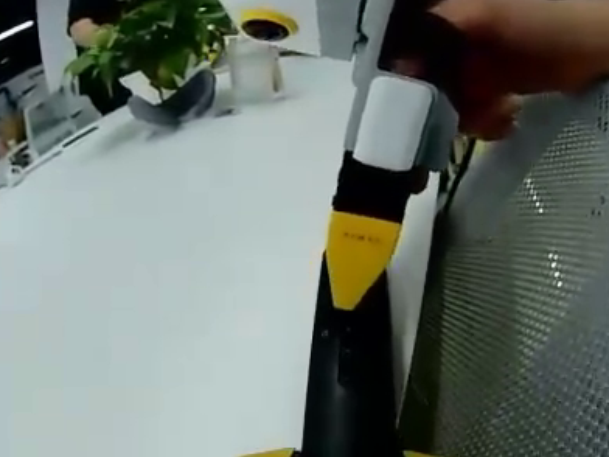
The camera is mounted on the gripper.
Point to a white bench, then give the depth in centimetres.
column 120, row 308, 20 cm
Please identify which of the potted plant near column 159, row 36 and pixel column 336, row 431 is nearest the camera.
Pixel column 336, row 431.
